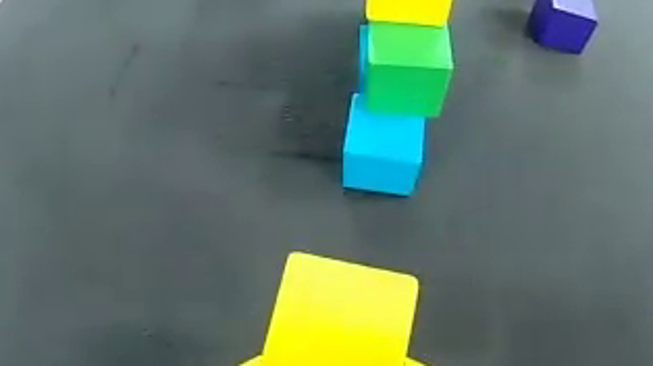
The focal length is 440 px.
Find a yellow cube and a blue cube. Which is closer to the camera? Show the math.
Yellow cube: pixel (340, 327), depth ≈ 9.5 cm
Blue cube: pixel (385, 144), depth ≈ 16.7 cm
Depths: 9.5 < 16.7
Answer: yellow cube
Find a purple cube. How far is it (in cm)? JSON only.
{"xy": [562, 21], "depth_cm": 21.0}
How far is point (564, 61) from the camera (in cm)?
22.6
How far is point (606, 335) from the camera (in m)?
0.16
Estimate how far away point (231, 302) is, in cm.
17.4
